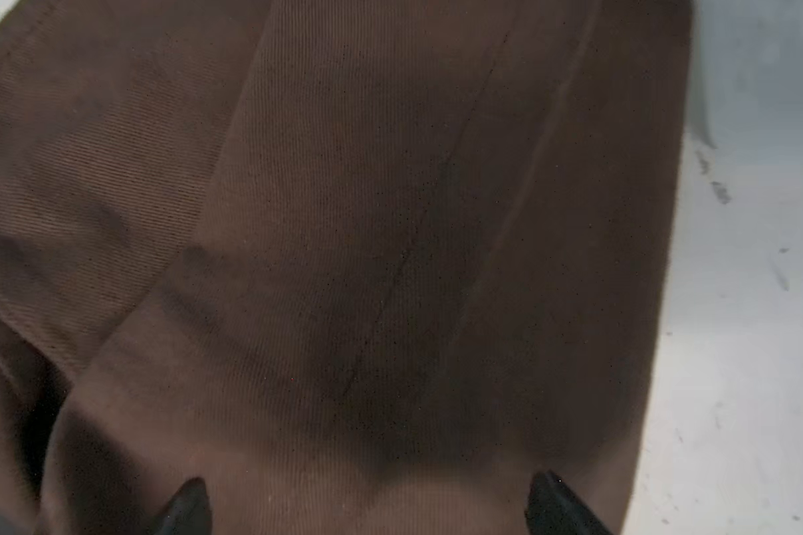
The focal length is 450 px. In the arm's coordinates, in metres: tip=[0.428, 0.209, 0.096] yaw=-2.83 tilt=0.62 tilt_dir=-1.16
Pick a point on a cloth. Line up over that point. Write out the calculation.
Cloth: pixel (289, 61)
Where the gripper would land: (368, 408)
Error right in the image ≈ -0.025 m
Error up in the image ≈ 0.110 m
Image right, in the arm's axes = (cos(yaw), sin(yaw)) = (cos(-2.83), sin(-2.83)) = (-0.952, -0.307)
Image up, in the arm's axes = (-sin(yaw), cos(yaw)) = (0.307, -0.952)
Move = error right * image right + error up * image up = -0.025 * (-0.952, -0.307) + 0.110 * (0.307, -0.952) = (0.058, -0.097) m
New position = tip + move = (0.428, 0.209) + (0.058, -0.097) = (0.486, 0.112) m
Distance to move = sqrt(0.058^2 + (-0.097)^2) = 0.113 m
Already lined up (within 0.02 m)? 0.113 >= 0.02, so no
